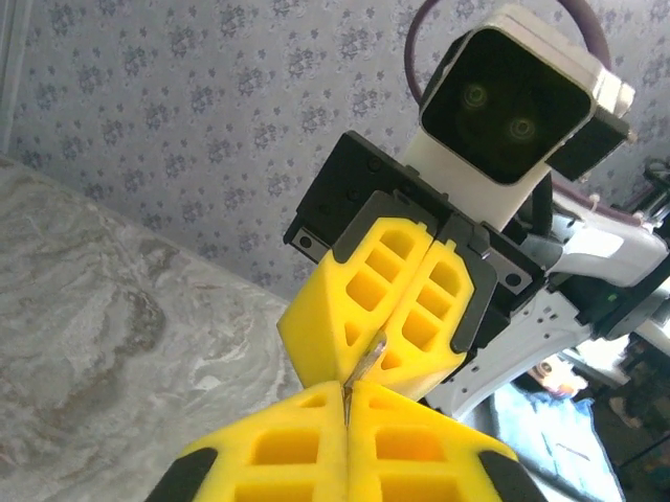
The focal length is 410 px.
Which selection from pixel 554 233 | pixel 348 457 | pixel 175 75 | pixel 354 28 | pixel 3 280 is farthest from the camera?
pixel 175 75

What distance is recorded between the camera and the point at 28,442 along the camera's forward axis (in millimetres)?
376

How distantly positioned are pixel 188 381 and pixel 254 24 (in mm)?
517

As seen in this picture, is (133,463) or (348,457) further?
(133,463)

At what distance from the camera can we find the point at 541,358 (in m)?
0.456

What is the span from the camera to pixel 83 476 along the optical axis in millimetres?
377

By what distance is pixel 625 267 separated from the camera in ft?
1.271

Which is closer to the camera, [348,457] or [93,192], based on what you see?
[348,457]

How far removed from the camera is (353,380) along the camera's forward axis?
0.328ft

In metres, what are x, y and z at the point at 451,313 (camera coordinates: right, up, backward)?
(0.034, -0.019, -0.126)

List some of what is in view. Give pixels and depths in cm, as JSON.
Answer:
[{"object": "silvery key", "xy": [367, 362], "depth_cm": 10.2}]

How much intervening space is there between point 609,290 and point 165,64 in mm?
689

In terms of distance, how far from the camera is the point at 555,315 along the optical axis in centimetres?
44.9

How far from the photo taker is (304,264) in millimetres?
794

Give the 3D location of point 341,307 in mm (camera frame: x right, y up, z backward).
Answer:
(0, -15, -112)

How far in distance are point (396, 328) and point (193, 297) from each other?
0.573m

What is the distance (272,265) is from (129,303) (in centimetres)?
28.9

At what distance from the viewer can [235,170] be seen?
2.357 ft
